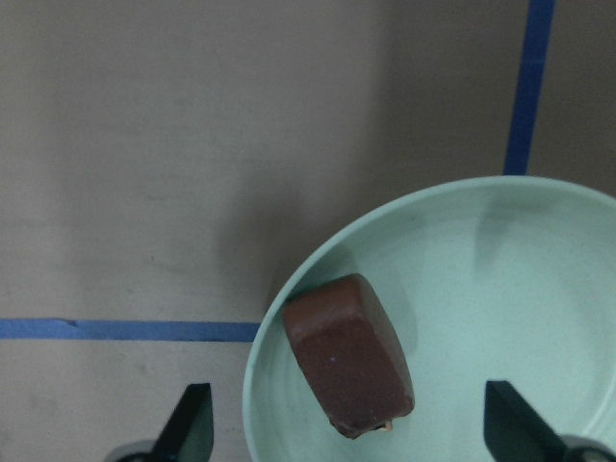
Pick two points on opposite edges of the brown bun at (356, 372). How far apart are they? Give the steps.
Real span ≈ 6.0 cm
Edge pixels: (320, 286), (380, 428)
Apparent span = √((380 − 320)² + (428 − 286)²) = 154 px
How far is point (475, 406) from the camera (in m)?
0.216
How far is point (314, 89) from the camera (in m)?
0.175
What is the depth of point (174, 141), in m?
0.179
